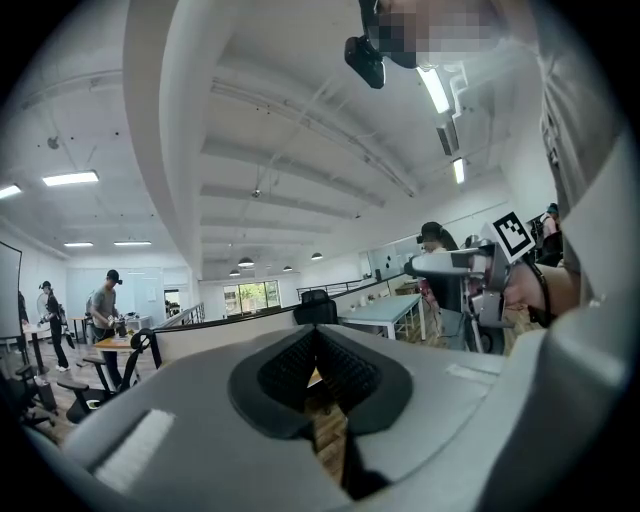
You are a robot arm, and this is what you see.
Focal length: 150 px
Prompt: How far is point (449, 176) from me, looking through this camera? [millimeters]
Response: approx. 3035 mm

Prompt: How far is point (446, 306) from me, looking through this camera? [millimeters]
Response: approx. 191 mm

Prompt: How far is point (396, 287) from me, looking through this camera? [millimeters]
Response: approx. 3100 mm

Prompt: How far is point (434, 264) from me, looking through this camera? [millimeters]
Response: approx. 174 mm

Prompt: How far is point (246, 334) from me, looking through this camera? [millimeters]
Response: approx. 1212 mm

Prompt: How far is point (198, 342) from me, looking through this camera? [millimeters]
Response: approx. 954 mm

